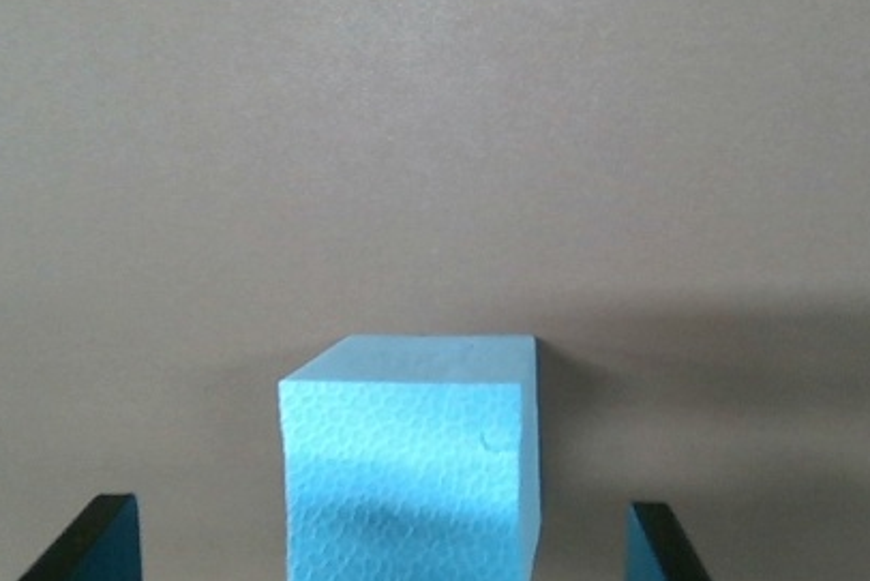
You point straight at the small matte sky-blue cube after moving 3 millimeters right and 10 millimeters up.
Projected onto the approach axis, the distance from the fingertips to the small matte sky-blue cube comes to 19 millimeters.
